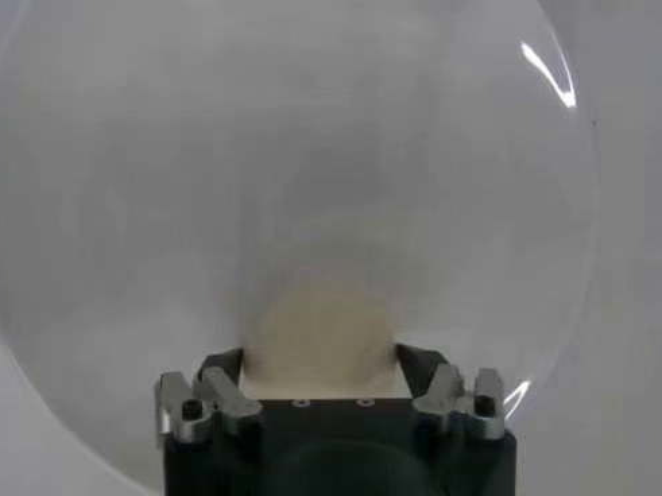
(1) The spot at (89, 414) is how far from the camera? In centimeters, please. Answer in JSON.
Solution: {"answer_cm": 21.3}
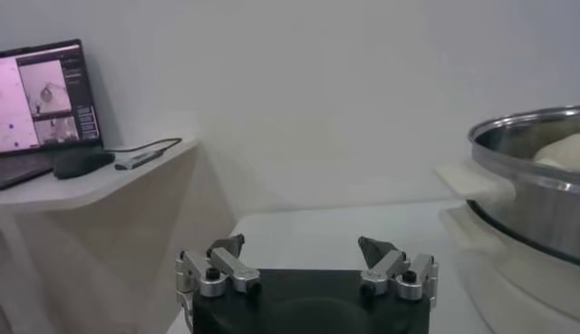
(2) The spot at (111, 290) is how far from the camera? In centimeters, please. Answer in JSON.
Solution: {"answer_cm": 91.5}
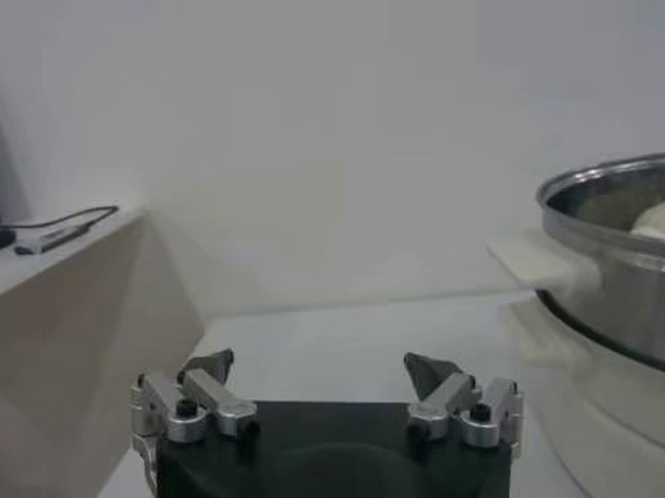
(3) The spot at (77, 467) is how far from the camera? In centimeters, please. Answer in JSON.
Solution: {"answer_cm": 86.9}
